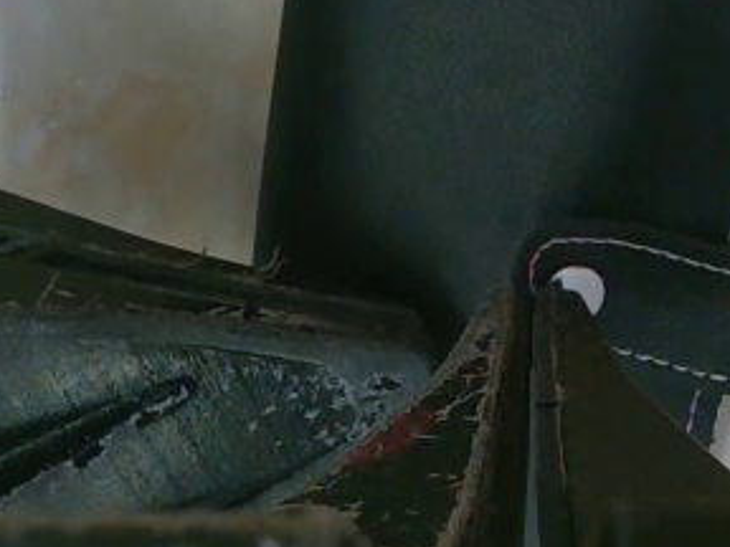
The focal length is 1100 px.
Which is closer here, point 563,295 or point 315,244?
point 563,295

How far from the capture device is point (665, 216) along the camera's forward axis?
0.496 ft

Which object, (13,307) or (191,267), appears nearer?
(13,307)

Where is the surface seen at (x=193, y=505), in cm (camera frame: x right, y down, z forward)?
(-2.2, 3.0, 15.6)

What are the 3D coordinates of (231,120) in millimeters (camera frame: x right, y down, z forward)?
(-21, -26, 187)

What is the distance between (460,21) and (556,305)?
0.045 metres

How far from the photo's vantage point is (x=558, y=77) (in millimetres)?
151

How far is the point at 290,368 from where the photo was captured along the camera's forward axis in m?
0.149

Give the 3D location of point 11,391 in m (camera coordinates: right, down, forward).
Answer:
(-0.041, 0.013, 0.141)

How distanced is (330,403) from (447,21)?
0.182 ft

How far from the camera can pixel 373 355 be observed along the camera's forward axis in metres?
0.153

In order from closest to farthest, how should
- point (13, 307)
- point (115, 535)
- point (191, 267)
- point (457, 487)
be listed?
point (115, 535) → point (457, 487) → point (13, 307) → point (191, 267)

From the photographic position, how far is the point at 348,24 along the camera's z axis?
16.0cm

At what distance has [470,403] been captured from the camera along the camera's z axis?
10.2cm

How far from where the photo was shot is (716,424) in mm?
166

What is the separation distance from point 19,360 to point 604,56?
0.083 meters

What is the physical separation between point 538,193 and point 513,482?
0.245ft

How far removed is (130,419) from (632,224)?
7.1cm

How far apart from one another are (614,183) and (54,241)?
0.074 m

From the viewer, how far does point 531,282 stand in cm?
15.6

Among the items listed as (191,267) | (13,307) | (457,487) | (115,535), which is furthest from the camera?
(191,267)

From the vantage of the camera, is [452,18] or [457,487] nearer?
[457,487]

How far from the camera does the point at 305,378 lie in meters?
0.151
